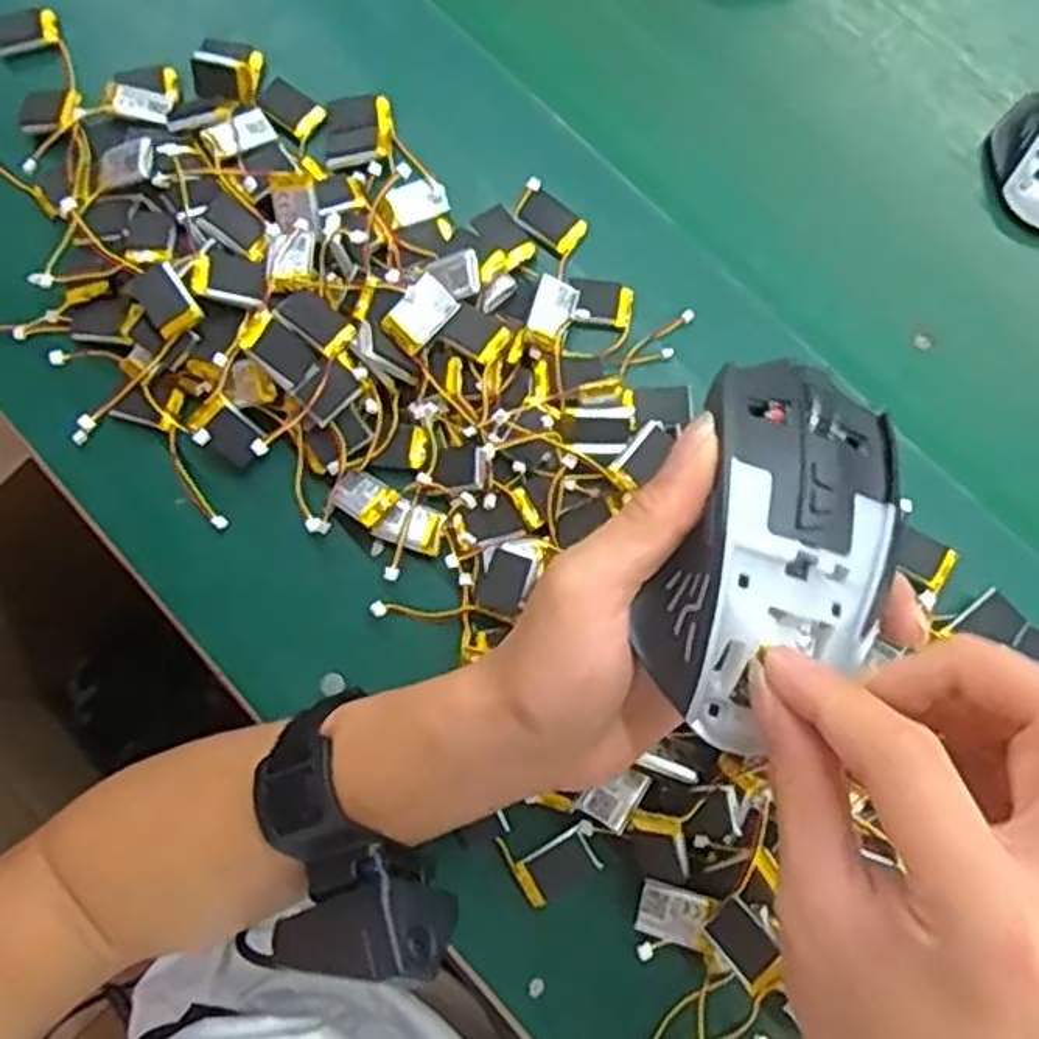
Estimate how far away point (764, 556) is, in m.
0.25
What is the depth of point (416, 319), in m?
0.40
